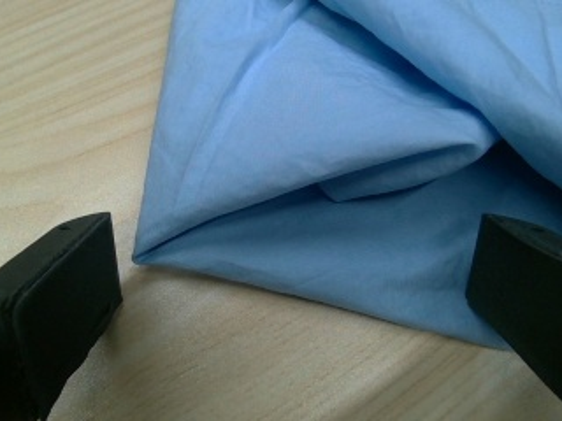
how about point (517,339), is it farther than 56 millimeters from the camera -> Yes.
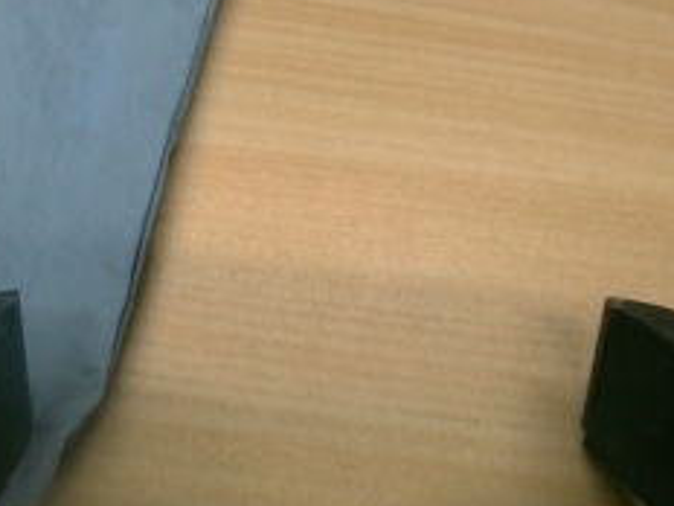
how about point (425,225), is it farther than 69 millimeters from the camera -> Yes.
